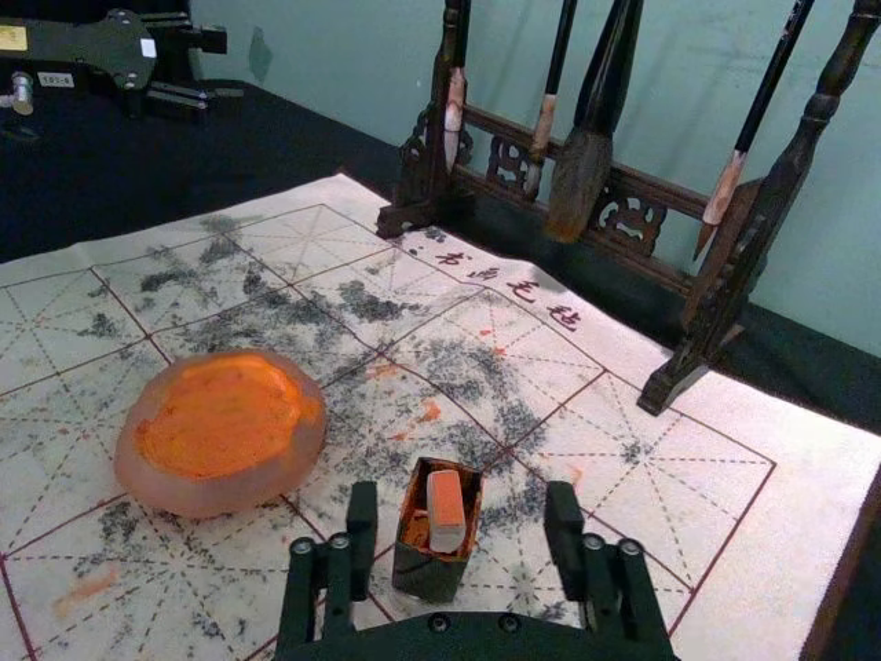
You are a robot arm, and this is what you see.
Query: Sanity check: how long is the orange-ended block really?
Result: 2.9 cm
Query: What gripper opening do I need for the orange-ended block?
Result: 1.2 cm
